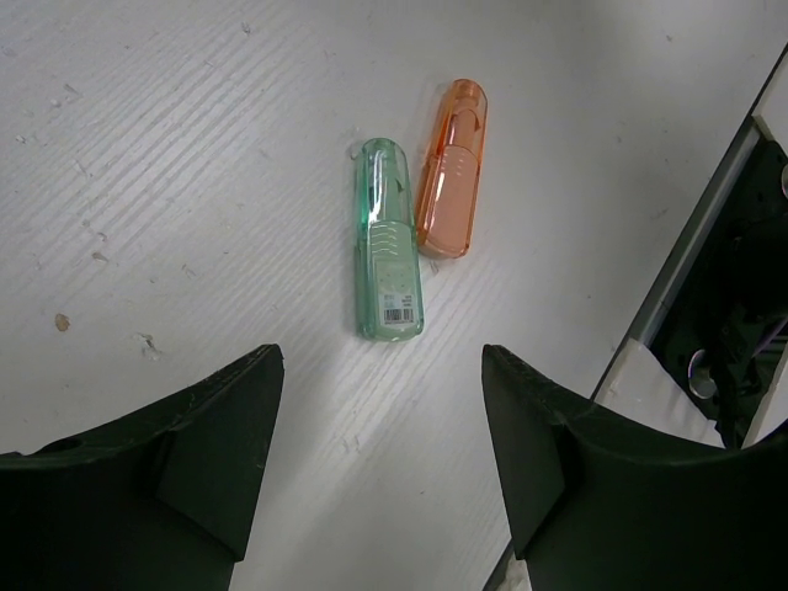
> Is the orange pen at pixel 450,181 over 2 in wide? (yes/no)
no
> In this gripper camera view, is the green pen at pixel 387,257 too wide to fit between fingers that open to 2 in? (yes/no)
no
